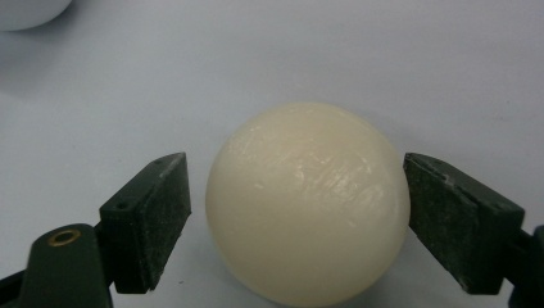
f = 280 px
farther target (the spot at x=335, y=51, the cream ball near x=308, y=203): The spot at x=335, y=51.
